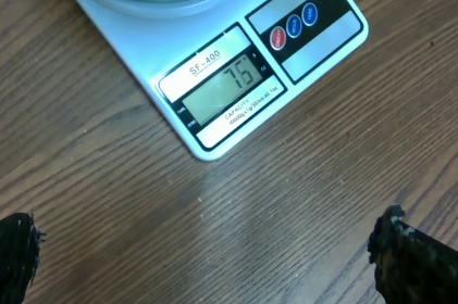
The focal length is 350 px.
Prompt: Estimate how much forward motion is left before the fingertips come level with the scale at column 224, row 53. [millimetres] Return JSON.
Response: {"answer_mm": 148}

